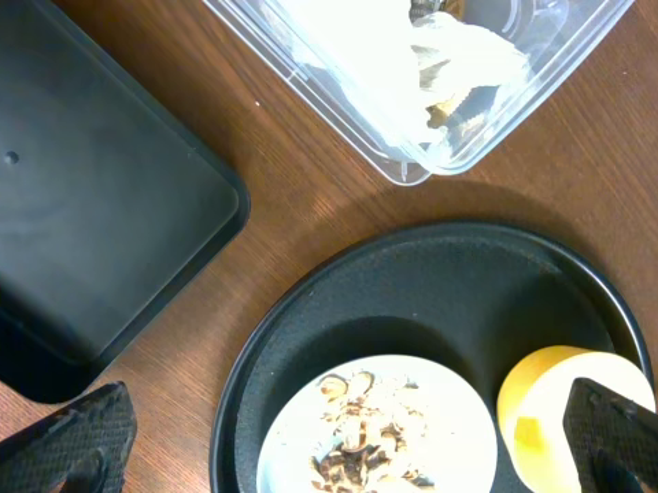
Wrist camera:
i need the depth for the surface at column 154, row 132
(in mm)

Approximately 300 millimetres

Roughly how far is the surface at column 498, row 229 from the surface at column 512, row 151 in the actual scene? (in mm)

Approximately 63 millimetres

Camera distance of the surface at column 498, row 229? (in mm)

Approximately 327 millimetres

